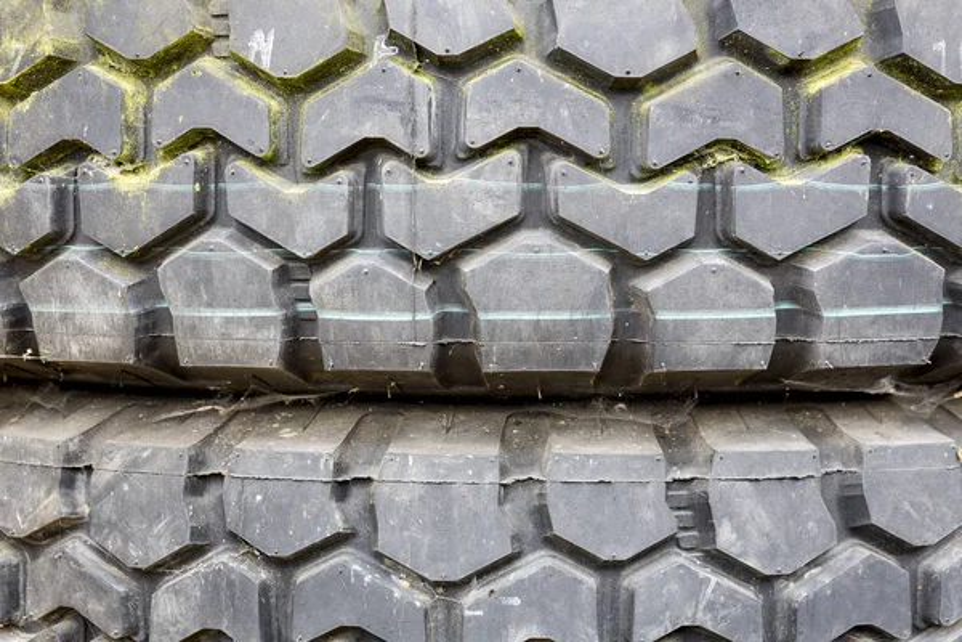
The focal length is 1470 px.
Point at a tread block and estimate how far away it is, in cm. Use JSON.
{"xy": [443, 496], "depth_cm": 65.8}
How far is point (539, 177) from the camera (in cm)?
64.3
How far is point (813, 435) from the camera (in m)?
0.688
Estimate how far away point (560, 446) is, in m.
0.666
